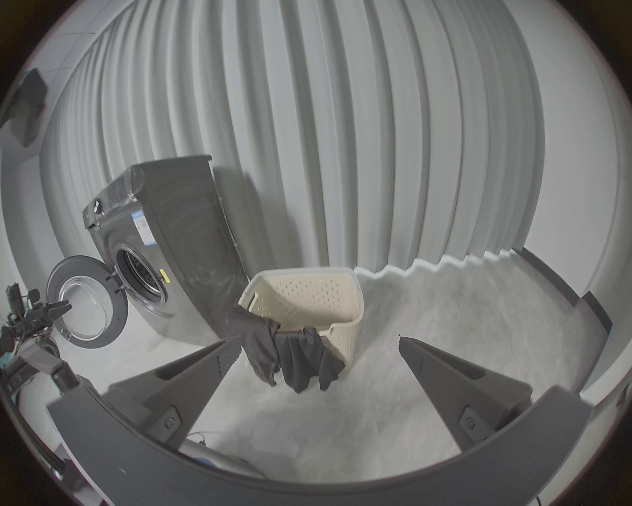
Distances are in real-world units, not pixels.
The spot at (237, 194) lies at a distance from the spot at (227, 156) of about 8.5 inches.
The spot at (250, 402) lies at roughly 19.8 inches from the camera.
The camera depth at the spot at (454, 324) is 25.8 inches.
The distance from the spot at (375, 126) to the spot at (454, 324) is 40.0 inches.
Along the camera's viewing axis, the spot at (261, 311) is 25.0 inches out.
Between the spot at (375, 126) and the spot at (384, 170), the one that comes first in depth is the spot at (375, 126).
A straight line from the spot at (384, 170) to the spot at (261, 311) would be 33.5 inches long.
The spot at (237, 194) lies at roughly 34.3 inches from the camera.
